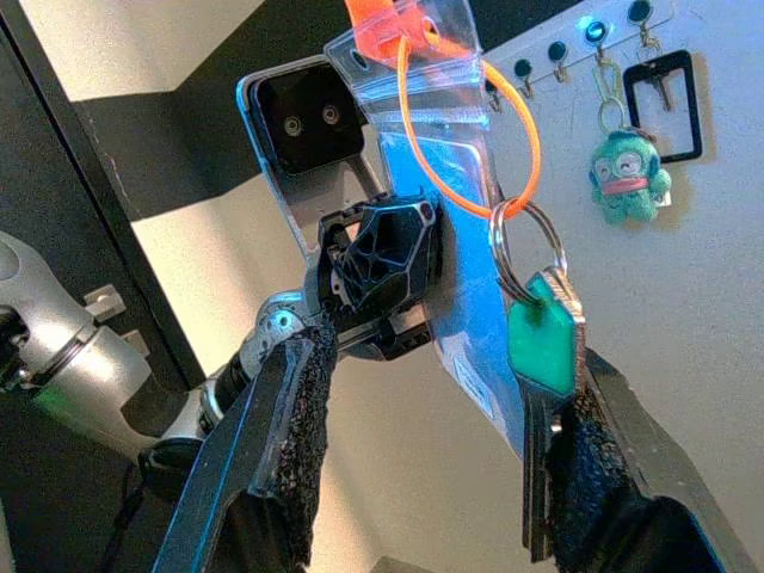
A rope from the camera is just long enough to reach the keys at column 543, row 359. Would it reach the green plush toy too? no
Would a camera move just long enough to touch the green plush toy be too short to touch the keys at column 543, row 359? no
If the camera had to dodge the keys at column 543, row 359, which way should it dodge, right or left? left
